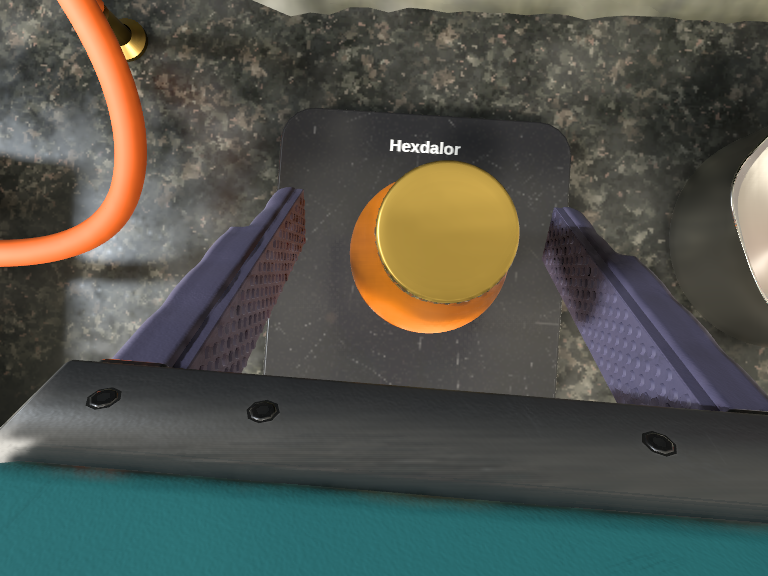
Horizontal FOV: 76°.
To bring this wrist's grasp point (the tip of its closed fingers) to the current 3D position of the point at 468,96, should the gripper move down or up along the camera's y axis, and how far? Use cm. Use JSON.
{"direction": "up", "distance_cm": 9.2}

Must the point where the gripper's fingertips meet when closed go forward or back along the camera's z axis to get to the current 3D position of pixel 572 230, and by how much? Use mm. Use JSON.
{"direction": "back", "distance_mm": 29}

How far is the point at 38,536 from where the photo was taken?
0.176ft

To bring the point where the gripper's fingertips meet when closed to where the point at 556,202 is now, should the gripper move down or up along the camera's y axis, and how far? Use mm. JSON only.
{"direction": "up", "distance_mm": 23}

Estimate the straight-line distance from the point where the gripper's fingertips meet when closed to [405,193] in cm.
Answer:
8.9

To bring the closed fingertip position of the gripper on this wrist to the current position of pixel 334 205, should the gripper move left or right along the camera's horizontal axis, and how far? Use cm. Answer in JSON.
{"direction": "left", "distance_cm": 4.6}

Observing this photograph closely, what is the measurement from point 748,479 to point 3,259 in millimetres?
309

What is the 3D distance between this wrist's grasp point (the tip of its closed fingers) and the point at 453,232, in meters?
0.09

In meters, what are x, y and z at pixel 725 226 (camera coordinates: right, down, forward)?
(0.171, -0.031, 0.246)

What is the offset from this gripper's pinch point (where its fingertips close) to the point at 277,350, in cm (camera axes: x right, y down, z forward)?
(-7.9, 6.3, 7.9)

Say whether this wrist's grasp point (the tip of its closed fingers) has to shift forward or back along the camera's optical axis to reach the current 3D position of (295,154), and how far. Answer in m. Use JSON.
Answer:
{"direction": "forward", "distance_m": 0.081}

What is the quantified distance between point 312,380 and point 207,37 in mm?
301

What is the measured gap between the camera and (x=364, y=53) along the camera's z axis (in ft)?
1.00

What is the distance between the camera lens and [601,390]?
29.8 cm

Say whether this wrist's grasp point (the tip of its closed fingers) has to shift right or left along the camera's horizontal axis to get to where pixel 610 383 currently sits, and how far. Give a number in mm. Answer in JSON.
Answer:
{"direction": "right", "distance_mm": 45}

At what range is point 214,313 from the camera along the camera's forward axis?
11.6 centimetres

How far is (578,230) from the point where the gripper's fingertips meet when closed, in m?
0.06

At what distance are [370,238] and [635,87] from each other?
0.24 meters

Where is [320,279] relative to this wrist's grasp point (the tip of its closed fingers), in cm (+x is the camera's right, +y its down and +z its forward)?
(-5.4, 2.2, 7.9)

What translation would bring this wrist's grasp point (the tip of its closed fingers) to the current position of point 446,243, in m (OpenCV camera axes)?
(-0.002, 0.016, -0.088)
